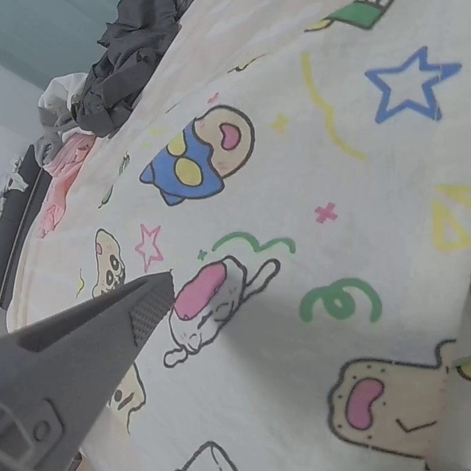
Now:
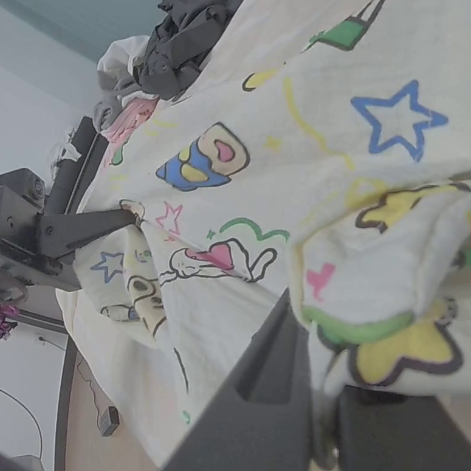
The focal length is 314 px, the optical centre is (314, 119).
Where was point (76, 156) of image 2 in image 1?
[23, 186]
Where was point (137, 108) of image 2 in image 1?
[77, 143]
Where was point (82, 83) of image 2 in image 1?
[29, 111]
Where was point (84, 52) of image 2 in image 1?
[31, 78]
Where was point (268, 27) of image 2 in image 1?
[185, 75]
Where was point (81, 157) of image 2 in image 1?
[27, 188]
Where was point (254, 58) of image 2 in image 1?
[172, 104]
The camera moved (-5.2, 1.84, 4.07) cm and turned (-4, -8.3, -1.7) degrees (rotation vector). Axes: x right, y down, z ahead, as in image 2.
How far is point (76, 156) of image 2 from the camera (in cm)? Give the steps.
In image 1: (23, 186)
Lens distortion: too large to triangulate
Estimated depth ≈ 200.9 cm
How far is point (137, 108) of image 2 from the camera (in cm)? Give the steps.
In image 1: (77, 143)
Lens distortion: too large to triangulate
Estimated depth ≈ 61.5 cm
